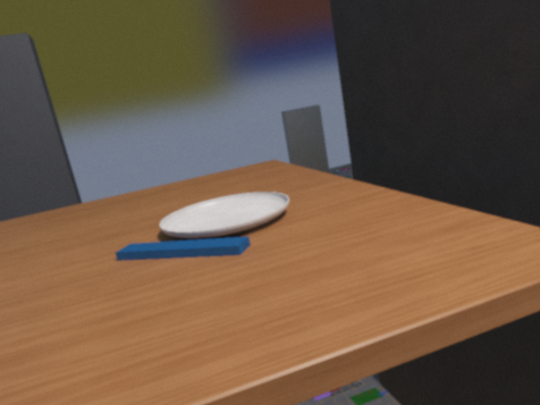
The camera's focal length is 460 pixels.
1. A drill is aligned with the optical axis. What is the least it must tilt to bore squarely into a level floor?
77 degrees.
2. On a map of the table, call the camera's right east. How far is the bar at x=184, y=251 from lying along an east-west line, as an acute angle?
20 degrees.
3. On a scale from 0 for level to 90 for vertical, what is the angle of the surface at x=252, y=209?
2 degrees.
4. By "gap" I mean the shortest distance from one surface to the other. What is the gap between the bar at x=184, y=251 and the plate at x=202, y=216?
1.0 cm.
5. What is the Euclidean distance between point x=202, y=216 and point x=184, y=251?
19.7 cm.
